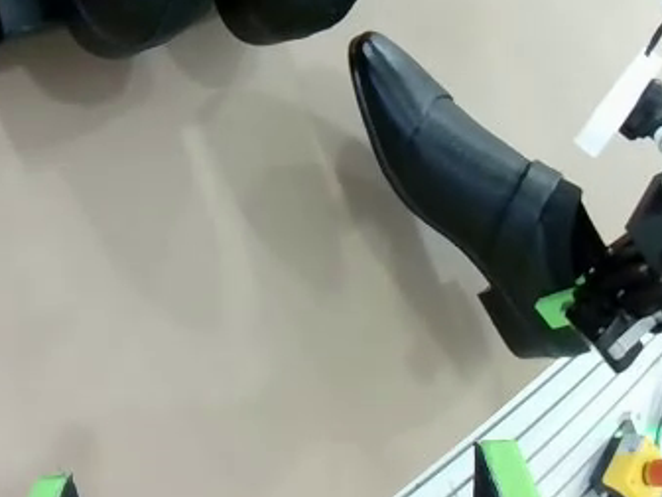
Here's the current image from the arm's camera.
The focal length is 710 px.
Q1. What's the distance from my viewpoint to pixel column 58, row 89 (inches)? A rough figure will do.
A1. About 16 inches.

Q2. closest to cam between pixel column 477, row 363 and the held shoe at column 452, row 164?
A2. It looks like the held shoe at column 452, row 164 is nearer.

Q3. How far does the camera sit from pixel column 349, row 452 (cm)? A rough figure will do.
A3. Estimated at 48 centimetres.

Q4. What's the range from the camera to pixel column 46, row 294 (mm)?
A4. I'd estimate 388 millimetres.

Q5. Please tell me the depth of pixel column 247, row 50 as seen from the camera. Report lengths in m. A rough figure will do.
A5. 0.50 metres, roughly.

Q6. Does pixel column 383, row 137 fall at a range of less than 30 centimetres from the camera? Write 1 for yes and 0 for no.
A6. 0

